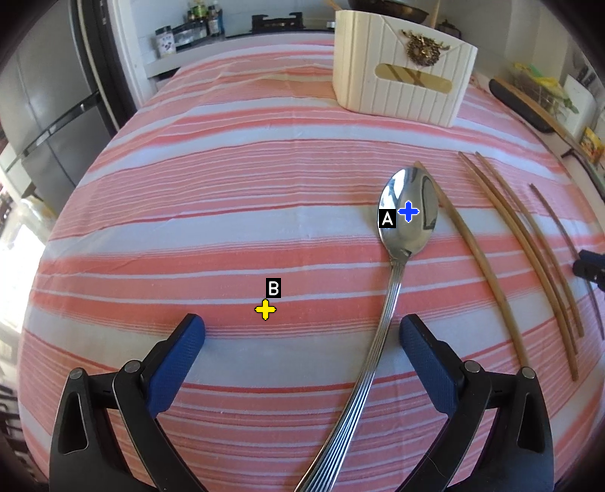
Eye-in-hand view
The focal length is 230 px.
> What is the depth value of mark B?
Approx. 4.5 inches.
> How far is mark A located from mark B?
Approx. 3.9 inches.
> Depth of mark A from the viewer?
Approx. 5.0 inches.
